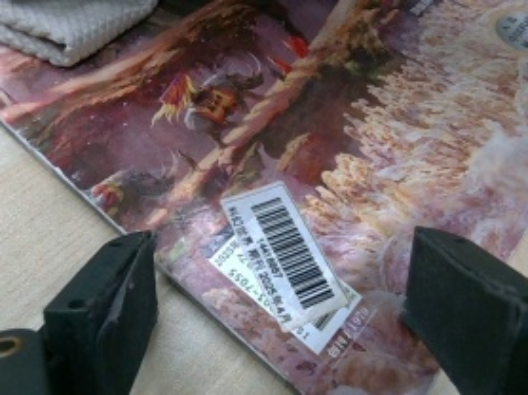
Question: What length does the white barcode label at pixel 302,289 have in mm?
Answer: 38

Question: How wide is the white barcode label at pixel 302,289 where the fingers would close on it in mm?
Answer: 18

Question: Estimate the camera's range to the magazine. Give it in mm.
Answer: 128

